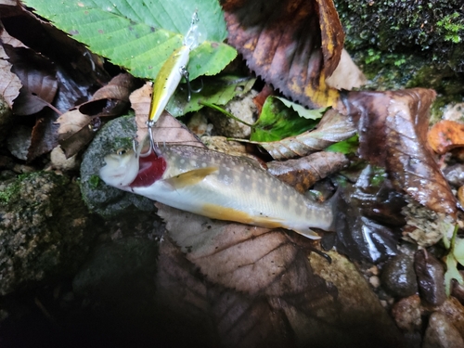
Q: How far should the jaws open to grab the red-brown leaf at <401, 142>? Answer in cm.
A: 6.9 centimeters
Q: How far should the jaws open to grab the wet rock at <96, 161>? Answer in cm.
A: 5.4 centimeters
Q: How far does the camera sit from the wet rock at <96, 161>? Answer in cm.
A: 29.4 centimeters
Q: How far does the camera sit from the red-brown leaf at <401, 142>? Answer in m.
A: 0.309 meters
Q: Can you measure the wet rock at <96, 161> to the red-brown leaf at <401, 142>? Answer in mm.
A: 220 millimeters
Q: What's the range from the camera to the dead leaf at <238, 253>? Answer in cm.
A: 28.1 centimeters
